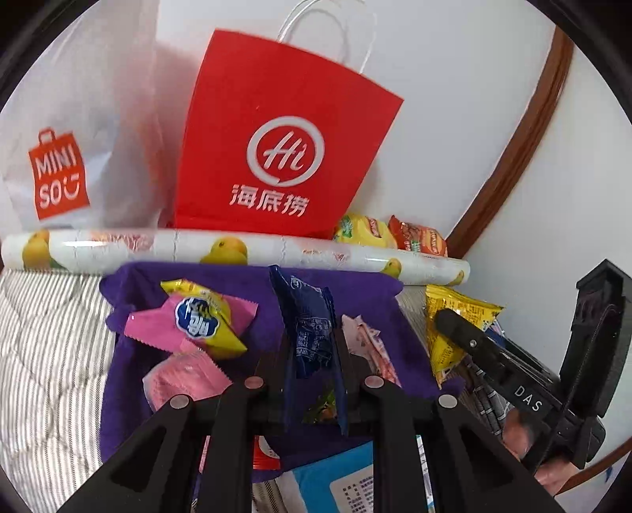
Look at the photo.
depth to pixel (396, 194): 47.9 centimetres.
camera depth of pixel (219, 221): 28.2 centimetres.
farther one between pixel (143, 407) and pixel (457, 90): Pixel (457, 90).
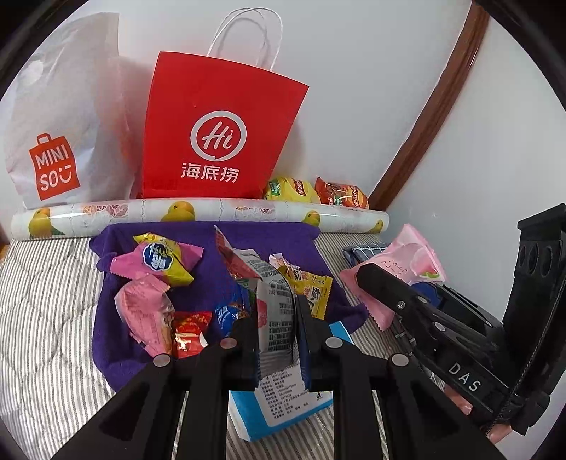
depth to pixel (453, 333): 7.2 centimetres.
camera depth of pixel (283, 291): 9.9 centimetres.
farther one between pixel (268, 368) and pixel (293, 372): Pixel (293, 372).
